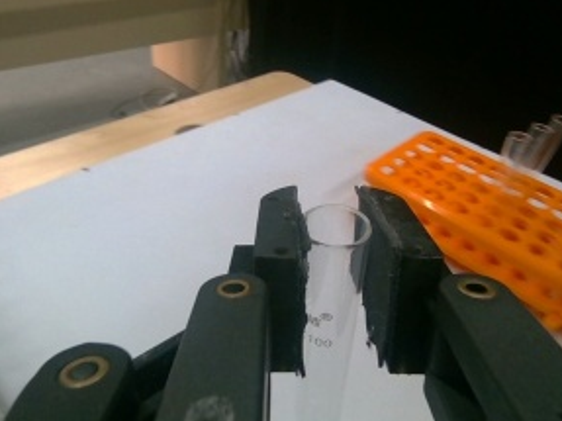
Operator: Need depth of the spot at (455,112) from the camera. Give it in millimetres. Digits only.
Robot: 1175
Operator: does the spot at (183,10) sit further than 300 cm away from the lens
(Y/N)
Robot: N.
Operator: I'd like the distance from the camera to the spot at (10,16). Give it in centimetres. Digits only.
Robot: 131.0
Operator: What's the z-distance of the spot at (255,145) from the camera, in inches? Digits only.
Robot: 19.1
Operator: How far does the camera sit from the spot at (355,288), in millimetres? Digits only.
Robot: 95
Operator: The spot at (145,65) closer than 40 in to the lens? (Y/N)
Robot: N.
